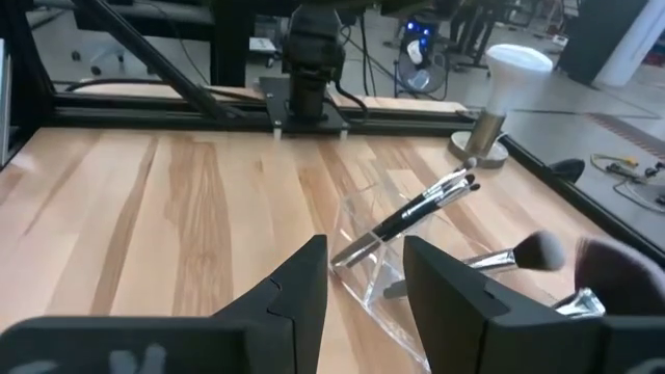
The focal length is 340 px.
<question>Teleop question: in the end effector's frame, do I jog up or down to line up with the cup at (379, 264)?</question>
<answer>down</answer>
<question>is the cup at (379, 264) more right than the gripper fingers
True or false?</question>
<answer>true</answer>
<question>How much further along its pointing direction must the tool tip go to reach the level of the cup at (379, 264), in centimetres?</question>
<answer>17.2 centimetres</answer>
